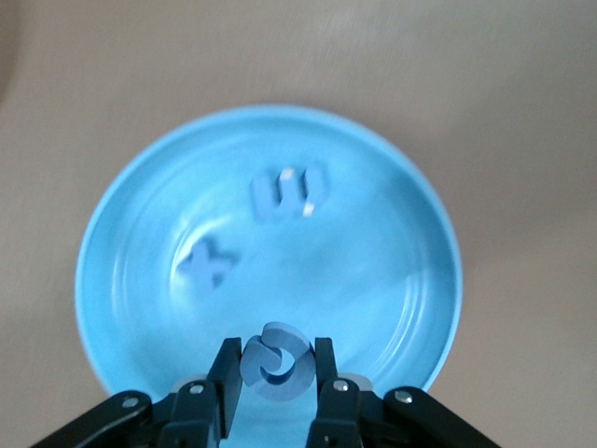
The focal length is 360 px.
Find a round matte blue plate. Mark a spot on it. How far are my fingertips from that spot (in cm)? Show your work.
Where the fingertips would meet: pixel (276, 357), depth ≈ 16.4 cm
Round matte blue plate: pixel (353, 263), depth ≈ 20.6 cm
Ahead = object depth − fingertip depth = 20.6 − 16.4 = 4.2 cm
Right of the fingertips ≈ 4.1 cm
Down from the fingertips ≈ -3.8 cm
Straight-line distance = √(ahead² + right² + down²) = √(4.2² + 4.1² + (-3.8)²) = 7.0 cm
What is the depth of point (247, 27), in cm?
18.3
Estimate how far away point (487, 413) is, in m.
0.241
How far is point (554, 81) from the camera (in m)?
0.197
